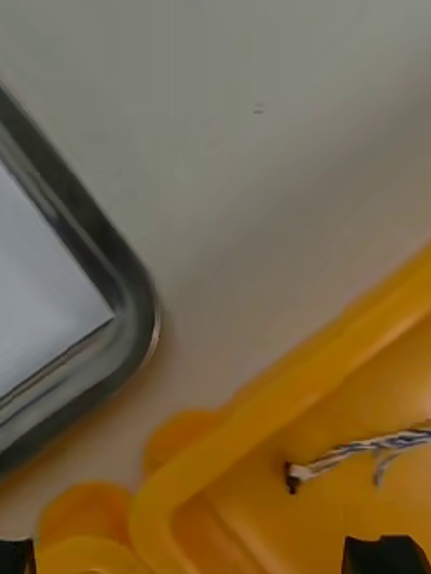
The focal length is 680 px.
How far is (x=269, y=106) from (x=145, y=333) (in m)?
0.119

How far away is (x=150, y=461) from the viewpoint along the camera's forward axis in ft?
1.080

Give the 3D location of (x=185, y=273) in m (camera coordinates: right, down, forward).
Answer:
(-0.014, -0.007, 0.322)

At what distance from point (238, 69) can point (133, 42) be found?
50 millimetres

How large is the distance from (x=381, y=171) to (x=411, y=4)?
7.9 cm

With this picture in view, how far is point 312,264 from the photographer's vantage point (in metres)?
0.328

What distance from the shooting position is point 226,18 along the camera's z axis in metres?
0.303

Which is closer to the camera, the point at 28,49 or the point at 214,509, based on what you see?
the point at 28,49

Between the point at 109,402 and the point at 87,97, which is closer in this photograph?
the point at 87,97

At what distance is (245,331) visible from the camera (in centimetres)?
33.0

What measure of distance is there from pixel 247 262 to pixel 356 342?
0.077 metres

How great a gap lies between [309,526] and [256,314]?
0.110 meters

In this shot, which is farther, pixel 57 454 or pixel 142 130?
pixel 57 454

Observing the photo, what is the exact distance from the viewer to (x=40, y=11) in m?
0.295

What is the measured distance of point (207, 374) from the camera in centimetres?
33.1

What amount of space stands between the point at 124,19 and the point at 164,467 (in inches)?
7.65

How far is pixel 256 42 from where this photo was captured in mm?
307

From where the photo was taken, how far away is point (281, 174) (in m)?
0.319

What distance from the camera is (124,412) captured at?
1.083 ft

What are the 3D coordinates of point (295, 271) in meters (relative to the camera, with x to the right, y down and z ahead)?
(0.038, -0.008, 0.328)

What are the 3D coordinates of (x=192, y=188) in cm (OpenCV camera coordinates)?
(-1.1, -4.6, 31.6)
